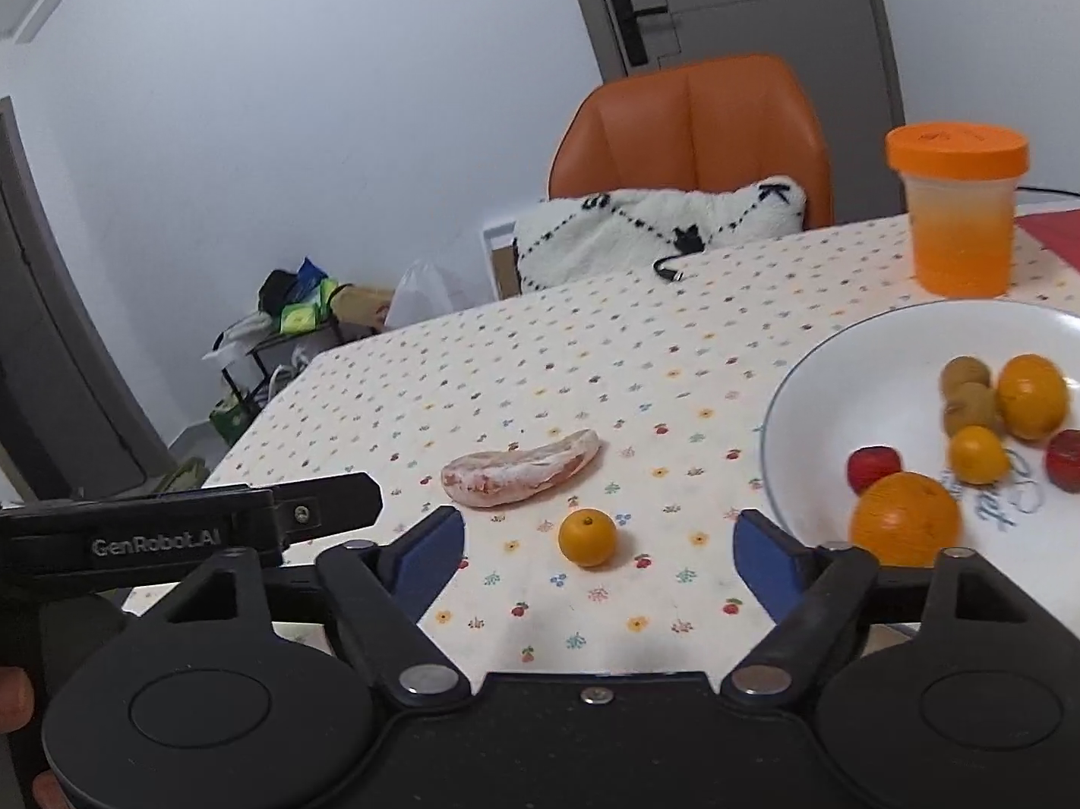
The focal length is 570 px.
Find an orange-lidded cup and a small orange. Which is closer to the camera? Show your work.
Orange-lidded cup: at (961, 171), depth ~ 27.0 cm
Small orange: at (586, 531), depth ~ 22.8 cm
Comparison: 22.8 < 27.0
Answer: small orange
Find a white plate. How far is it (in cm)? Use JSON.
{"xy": [869, 384], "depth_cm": 25.0}
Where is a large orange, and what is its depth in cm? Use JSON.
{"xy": [907, 517], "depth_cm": 16.2}
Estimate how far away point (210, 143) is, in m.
1.57
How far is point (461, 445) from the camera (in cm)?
34.4
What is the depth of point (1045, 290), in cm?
29.7
